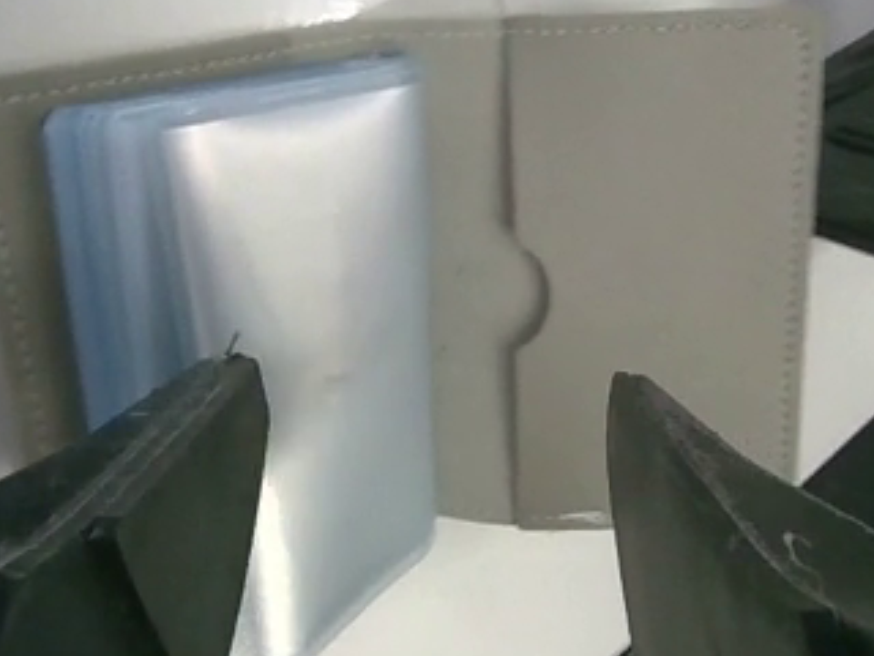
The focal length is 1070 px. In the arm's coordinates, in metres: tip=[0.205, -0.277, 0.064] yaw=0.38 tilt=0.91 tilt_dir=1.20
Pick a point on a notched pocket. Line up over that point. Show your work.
Notched pocket: pixel (645, 258)
Spot straight below the gripper: (297, 321)
Error right in the picture ≈ 0.066 m
Error up in the picture ≈ 0.003 m
Picture right, in the arm's axes = (cos(yaw), sin(yaw)) = (cos(0.38), sin(0.38)) = (0.929, 0.371)
Picture up, in the arm's axes = (-sin(yaw), cos(yaw)) = (-0.371, 0.929)
Move = error right × picture right + error up × picture up = 0.066 × (0.929, 0.371) + 0.003 × (-0.371, 0.929) = (0.060, 0.027) m
Goal = tip + move = (0.205, -0.277) + (0.060, 0.027) = (0.265, -0.250) m
Distance to move = √(0.060² + 0.027²) = 0.066 m
Lined up already (within 0.02 m)? 0.066 ≥ 0.02, so no
